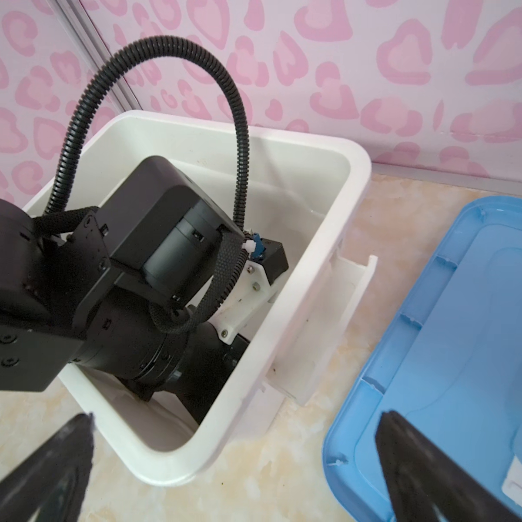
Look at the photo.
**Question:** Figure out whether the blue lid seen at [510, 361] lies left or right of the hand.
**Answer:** right

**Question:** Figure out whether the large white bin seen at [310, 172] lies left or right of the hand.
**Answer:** right

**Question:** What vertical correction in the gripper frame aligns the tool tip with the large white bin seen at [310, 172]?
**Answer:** 4.1 cm up

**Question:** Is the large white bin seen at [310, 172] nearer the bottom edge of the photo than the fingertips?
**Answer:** no

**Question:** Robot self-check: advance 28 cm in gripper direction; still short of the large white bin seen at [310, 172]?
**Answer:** no

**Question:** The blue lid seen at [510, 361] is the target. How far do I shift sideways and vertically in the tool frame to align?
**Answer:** 24.0 cm right and 9.6 cm down

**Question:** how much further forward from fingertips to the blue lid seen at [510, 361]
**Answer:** 12.4 cm

